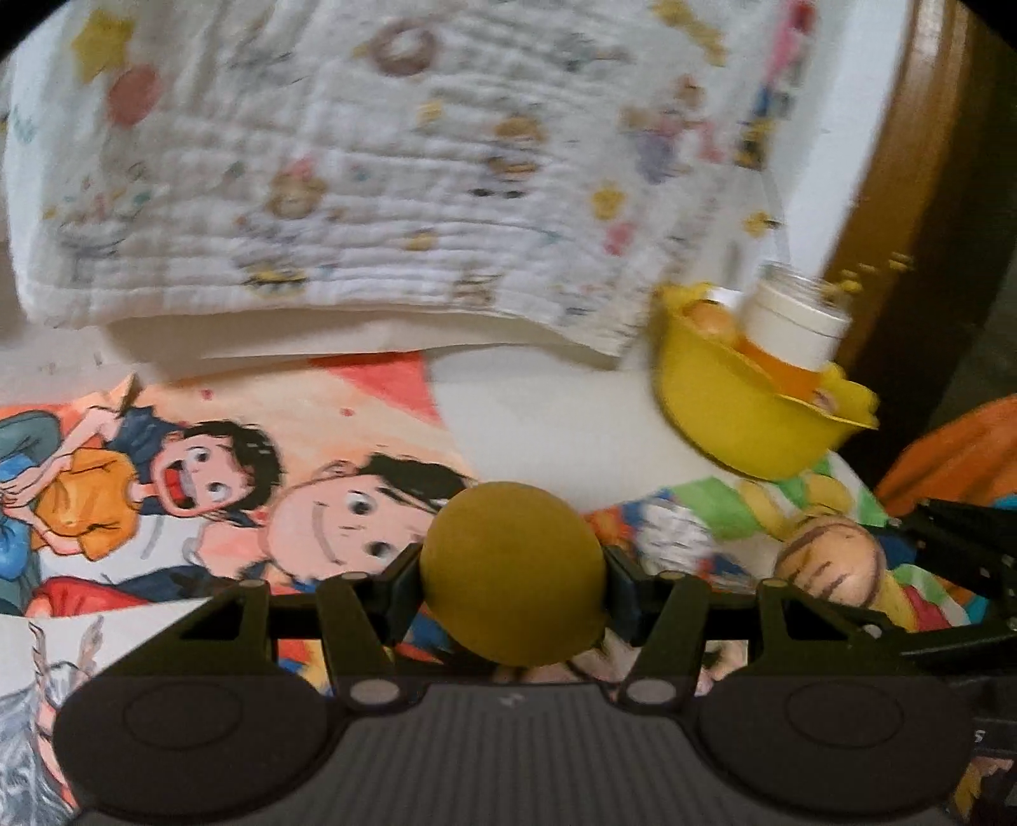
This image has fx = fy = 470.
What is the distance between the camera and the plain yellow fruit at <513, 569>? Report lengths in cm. 12.2 cm
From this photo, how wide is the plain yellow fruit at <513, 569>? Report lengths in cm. 5.3 cm
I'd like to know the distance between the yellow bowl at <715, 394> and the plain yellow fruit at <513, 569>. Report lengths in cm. 25.7 cm
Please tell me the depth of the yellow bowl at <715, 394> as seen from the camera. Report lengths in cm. 32.1 cm
